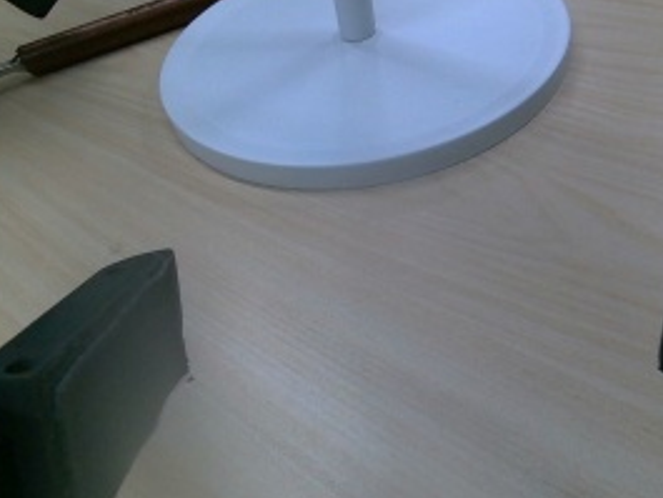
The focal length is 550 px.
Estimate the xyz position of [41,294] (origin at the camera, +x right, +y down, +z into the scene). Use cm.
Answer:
(-10.9, 1.7, 21.5)

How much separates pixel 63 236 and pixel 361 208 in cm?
12.5

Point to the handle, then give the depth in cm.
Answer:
(118, 21), 33.2 cm

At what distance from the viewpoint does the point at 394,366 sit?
16.4cm

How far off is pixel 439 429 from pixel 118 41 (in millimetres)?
301

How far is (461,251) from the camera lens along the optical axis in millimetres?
187

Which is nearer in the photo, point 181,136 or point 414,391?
point 414,391

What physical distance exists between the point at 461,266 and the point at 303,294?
0.180ft

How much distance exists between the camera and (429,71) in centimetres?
24.3

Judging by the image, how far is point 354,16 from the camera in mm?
263

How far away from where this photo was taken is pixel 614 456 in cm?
13.5

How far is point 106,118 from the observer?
0.289 m

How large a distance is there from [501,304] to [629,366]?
40mm

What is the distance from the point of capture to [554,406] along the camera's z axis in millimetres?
146

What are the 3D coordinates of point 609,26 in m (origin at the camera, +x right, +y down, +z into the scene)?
(0.139, -0.111, 0.258)

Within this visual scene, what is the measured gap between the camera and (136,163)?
257 mm

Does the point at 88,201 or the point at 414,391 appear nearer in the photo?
the point at 414,391

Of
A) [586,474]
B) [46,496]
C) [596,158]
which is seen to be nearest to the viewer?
[46,496]
